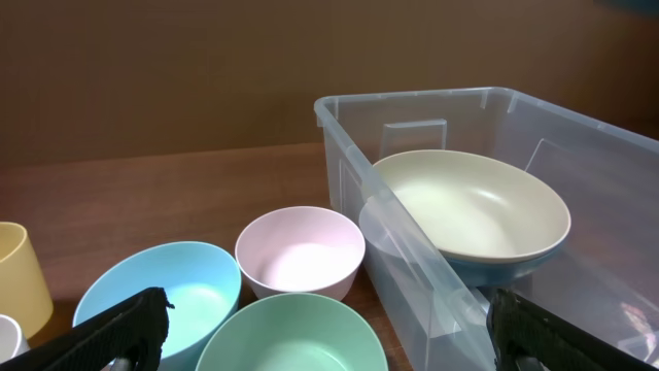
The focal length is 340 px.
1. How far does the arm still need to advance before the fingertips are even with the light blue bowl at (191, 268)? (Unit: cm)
Approx. 17.7cm
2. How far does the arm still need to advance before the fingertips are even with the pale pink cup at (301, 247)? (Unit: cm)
Approx. 22.3cm
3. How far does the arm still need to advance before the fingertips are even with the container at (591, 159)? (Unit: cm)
Approx. 25.5cm
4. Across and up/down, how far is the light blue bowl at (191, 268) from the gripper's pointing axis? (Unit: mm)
Left: 131mm; down: 135mm
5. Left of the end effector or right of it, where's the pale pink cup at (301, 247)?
Left
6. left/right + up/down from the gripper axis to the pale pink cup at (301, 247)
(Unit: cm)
Left: 3.2cm; down: 14.5cm
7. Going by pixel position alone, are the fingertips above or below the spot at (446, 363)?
Above
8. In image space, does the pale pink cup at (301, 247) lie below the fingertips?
No
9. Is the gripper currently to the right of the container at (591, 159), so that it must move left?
No
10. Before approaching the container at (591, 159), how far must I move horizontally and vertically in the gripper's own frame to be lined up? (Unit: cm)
Right: 27.4cm; down: 5.5cm
